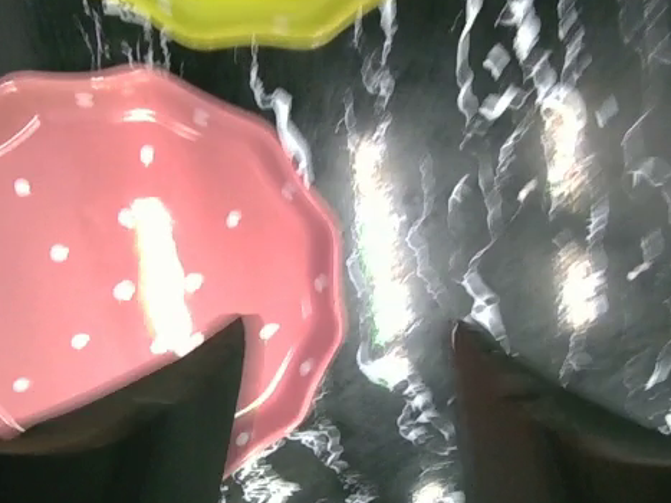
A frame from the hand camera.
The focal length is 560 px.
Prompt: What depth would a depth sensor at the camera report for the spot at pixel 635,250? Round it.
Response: I'd say 32 cm.

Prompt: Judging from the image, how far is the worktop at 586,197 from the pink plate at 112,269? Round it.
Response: Straight line: 25 cm.

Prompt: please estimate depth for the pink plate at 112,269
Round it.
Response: It's about 26 cm away.

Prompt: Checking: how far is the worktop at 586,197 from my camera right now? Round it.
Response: Maybe 31 cm.

